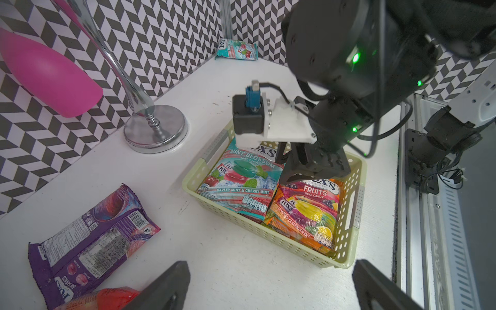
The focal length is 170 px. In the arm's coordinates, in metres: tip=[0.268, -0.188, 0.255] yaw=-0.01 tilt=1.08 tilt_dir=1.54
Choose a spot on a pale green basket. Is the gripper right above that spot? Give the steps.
Pale green basket: at (347, 236)
Spot straight below the gripper: (258, 285)
Offset right in the picture: about 0.138 m
Offset up in the picture: about 0.058 m
Picture right, in the arm's axes = (cos(yaw), sin(yaw)) = (cos(-0.01), sin(-0.01)) = (1.000, -0.010)
Picture up, in the arm's axes = (-sin(yaw), cos(yaw)) = (0.010, 1.000)
Move = offset right * picture right + offset up * picture up = 0.138 * (1.000, -0.010) + 0.058 * (0.010, 1.000) = (0.139, 0.057) m
Target = tip + move = (0.268, -0.188) + (0.139, 0.057) = (0.407, -0.131) m
Distance to move = sqrt(0.139^2 + 0.057^2) = 0.150 m
Lined up (within 0.02 m)? 0.150 >= 0.02, so no
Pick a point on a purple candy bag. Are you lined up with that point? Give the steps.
Purple candy bag: at (80, 256)
Spot straight below the gripper: (258, 285)
Offset right in the picture: about -0.293 m
Offset up in the picture: about 0.036 m
Picture right, in the arm's axes = (cos(yaw), sin(yaw)) = (cos(-0.01), sin(-0.01)) = (1.000, -0.010)
Picture up, in the arm's axes = (-sin(yaw), cos(yaw)) = (0.010, 1.000)
Move = offset right * picture right + offset up * picture up = -0.293 * (1.000, -0.010) + 0.036 * (0.010, 1.000) = (-0.293, 0.039) m
Target = tip + move = (0.268, -0.188) + (-0.293, 0.039) = (-0.025, -0.149) m
Distance to move = sqrt((-0.293)^2 + 0.039^2) = 0.296 m
Lined up (within 0.02 m)? 0.296 >= 0.02, so no
